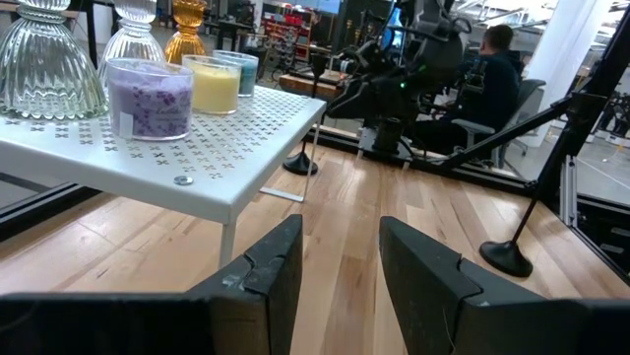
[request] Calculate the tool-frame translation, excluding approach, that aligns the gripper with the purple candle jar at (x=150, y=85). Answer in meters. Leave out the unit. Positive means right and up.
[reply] [-0.119, 0.043]
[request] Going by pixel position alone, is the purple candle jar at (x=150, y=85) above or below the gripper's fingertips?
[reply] above
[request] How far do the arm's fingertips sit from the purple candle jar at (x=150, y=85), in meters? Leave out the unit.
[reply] 0.172
